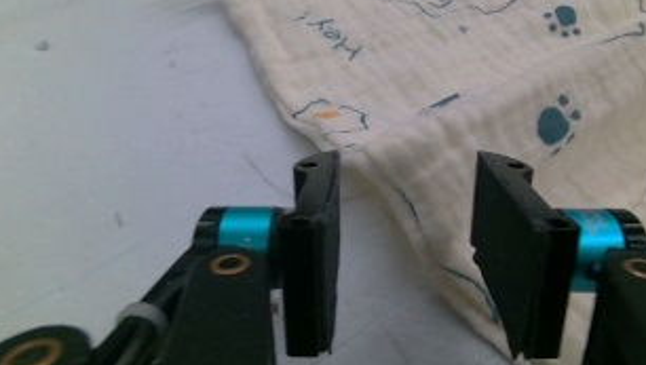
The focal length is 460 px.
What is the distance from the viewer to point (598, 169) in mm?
138

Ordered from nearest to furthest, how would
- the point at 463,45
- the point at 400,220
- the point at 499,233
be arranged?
the point at 499,233 < the point at 400,220 < the point at 463,45

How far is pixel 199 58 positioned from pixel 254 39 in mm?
23

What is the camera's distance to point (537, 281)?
7.0 cm

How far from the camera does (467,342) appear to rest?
0.117m

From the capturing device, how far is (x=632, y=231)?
7.2 cm

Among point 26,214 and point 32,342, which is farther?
point 26,214

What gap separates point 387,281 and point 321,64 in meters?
0.093

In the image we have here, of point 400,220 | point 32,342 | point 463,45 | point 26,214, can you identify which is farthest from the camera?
point 463,45

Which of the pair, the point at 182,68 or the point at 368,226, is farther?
the point at 182,68

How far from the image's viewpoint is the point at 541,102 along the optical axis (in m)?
0.138

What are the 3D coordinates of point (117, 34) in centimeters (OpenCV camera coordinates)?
(-8.8, -6.4, 20.2)

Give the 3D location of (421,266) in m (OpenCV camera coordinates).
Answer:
(0.026, 0.022, 0.120)

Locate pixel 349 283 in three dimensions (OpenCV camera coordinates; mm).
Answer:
(8, 28, 129)

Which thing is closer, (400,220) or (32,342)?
(32,342)

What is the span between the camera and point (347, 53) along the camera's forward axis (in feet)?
0.602

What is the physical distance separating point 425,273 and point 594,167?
6.9 cm

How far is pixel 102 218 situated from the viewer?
148 millimetres

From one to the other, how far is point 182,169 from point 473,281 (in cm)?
10.0

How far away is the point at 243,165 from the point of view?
15.6 cm

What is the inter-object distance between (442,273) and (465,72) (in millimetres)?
92

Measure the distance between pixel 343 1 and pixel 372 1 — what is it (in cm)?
1.3

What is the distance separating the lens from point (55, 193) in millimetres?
154
